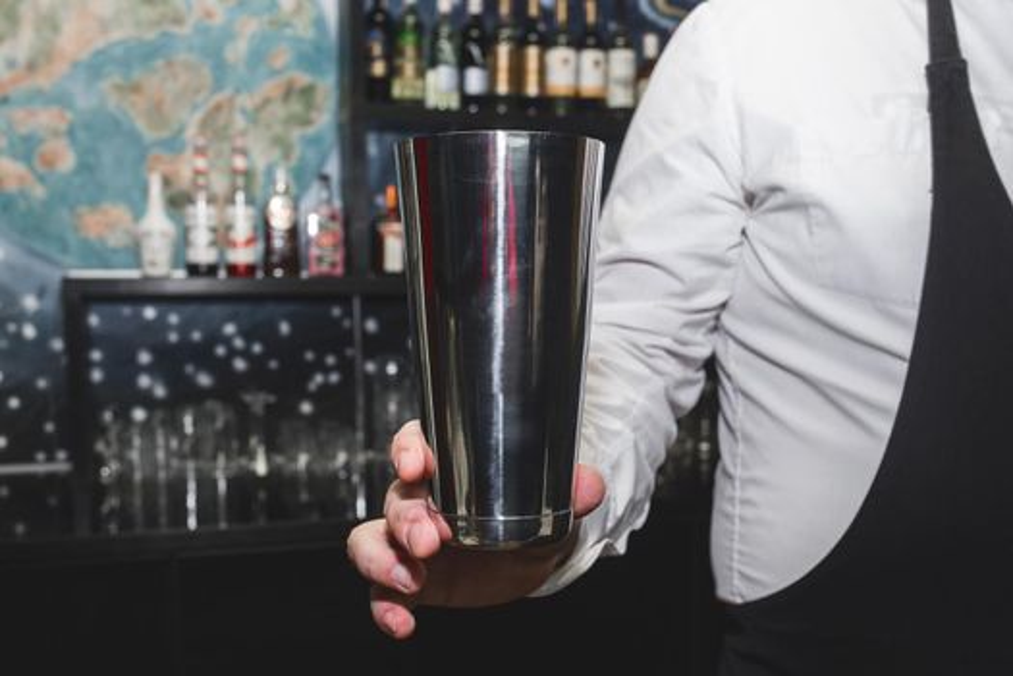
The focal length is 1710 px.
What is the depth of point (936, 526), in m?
0.938
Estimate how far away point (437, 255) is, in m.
0.712
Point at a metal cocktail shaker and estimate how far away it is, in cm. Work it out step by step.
Position in the image: (500, 321)
Opposite edges: (496, 132), (504, 545)
Span in the image = √((504 - 496)² + (545 - 132)²) = 413 px
Physical span ≈ 17.3 cm
Depth = focal length × physical span / span in the image = 1710 × 17.3 / 413 = 71.6 cm
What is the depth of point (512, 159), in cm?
69.9
